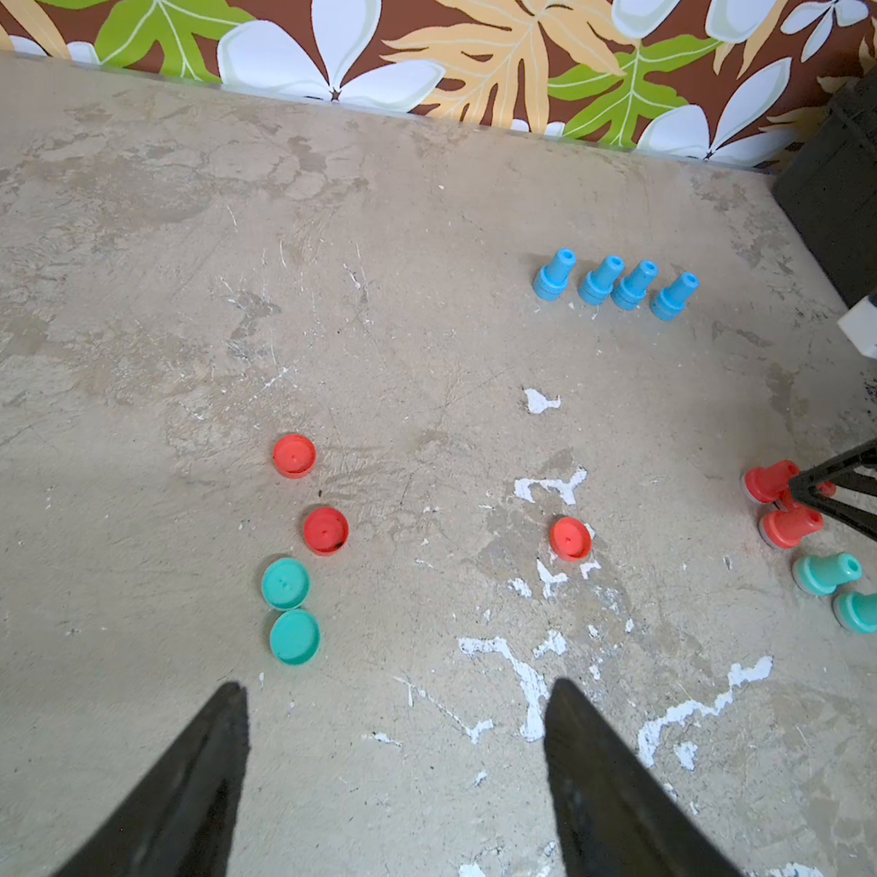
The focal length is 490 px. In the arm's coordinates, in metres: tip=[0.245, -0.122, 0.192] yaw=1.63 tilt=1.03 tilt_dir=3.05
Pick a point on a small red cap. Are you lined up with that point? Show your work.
Small red cap: pixel (571, 540)
Going straight down, the gripper lands at: (315, 733)
Error right in the image ≈ 0.160 m
Error up in the image ≈ 0.104 m
Image right, in the arm's axes = (cos(yaw), sin(yaw)) = (cos(1.63), sin(1.63)) = (-0.059, 0.998)
Image up, in the arm's axes = (-sin(yaw), cos(yaw)) = (-0.998, -0.059)
Move = error right * image right + error up * image up = 0.160 * (-0.059, 0.998) + 0.104 * (-0.998, -0.059) = (-0.113, 0.154) m
New position = tip + move = (0.245, -0.122) + (-0.113, 0.154) = (0.132, 0.032) m
Length of the move = sqrt((-0.113)^2 + 0.154^2) = 0.191 m
Lined up (within 0.02 m)? 0.191 >= 0.02, so no
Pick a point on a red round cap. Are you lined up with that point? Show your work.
Red round cap: pixel (328, 528)
Going straight down, the gripper lands at: (315, 733)
Error right in the image ≈ -0.001 m
Error up in the image ≈ 0.098 m
Image right, in the arm's axes = (cos(yaw), sin(yaw)) = (cos(1.63), sin(1.63)) = (-0.059, 0.998)
Image up, in the arm's axes = (-sin(yaw), cos(yaw)) = (-0.998, -0.059)
Move = error right * image right + error up * image up = -0.001 * (-0.059, 0.998) + 0.098 * (-0.998, -0.059) = (-0.098, -0.007) m
New position = tip + move = (0.245, -0.122) + (-0.098, -0.007) = (0.147, -0.129) m
Length of the move = sqrt((-0.098)^2 + (-0.007)^2) = 0.098 m
Lined up (within 0.02 m)? 0.098 >= 0.02, so no
